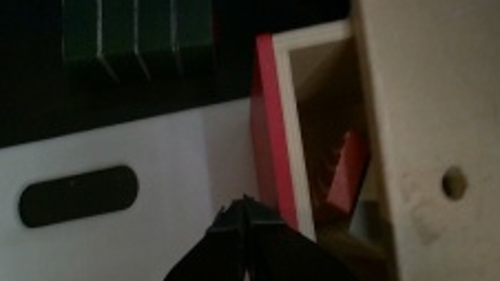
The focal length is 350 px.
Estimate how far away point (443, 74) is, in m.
0.125
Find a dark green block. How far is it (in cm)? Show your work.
Position in the image: (195, 27)
Edge pixels: (177, 25), (210, 24)
Apparent size = sqrt((210 - 177)^2 + (25 - 24)^2) = 33 px
Real size: about 2.0 cm
Distance from the camera = focal length * real size / apparent size = 350 * 2.0 / 33 = 21.2 cm
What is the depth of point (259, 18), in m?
0.245
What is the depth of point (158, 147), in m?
0.237
